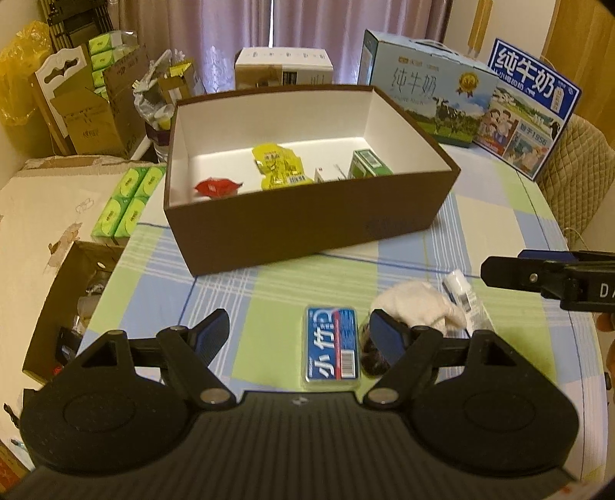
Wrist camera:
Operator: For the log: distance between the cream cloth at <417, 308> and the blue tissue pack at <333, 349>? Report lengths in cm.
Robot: I'd say 9.6 centimeters.
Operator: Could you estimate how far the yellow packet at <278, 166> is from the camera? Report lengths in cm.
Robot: It's about 43.1 centimeters away.
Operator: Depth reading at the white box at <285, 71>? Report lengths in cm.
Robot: 45.1 centimeters from the camera.
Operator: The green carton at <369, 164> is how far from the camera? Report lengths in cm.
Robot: Roughly 39.2 centimeters from the viewpoint.
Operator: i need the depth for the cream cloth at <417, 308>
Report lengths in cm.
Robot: Around 27.1 centimeters.
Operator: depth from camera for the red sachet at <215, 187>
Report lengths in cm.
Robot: Close to 38.8 centimeters.
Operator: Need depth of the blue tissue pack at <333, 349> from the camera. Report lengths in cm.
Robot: The depth is 25.8 centimeters.
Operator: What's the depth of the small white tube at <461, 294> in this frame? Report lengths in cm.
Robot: I'd say 31.4 centimeters.
